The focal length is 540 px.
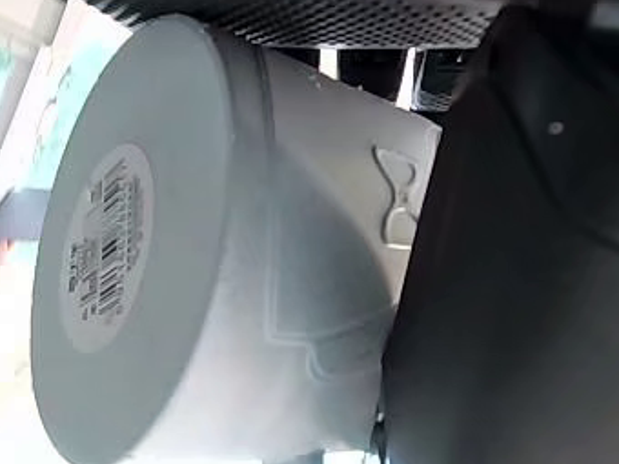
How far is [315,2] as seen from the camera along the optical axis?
0.249 ft

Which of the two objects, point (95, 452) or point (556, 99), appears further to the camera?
point (95, 452)

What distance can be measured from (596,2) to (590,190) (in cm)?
1.7

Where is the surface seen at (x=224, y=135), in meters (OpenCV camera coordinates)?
(-0.011, -0.012, 0.067)

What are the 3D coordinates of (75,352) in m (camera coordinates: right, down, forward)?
(-0.035, 0.018, 0.083)

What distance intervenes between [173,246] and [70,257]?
29 mm

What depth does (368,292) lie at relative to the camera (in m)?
0.072

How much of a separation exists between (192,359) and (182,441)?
0.011 metres

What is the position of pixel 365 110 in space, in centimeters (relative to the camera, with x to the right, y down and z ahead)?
(0.8, -1.9, 8.1)

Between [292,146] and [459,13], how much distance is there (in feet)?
0.097

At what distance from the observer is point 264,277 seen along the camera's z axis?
0.218 ft

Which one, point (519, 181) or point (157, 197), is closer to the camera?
point (519, 181)

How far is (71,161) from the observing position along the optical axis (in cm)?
9.5

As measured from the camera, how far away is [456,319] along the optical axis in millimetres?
61

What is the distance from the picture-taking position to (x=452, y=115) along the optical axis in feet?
0.198

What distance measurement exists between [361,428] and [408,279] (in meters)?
0.023

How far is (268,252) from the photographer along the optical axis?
6.7 cm

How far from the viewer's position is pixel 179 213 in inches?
2.77

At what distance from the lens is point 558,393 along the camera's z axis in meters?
0.056
